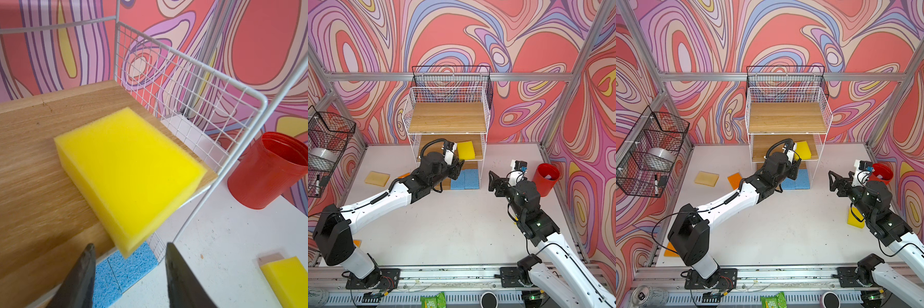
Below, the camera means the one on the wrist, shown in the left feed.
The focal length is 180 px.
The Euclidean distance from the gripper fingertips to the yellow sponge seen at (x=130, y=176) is 0.04m.
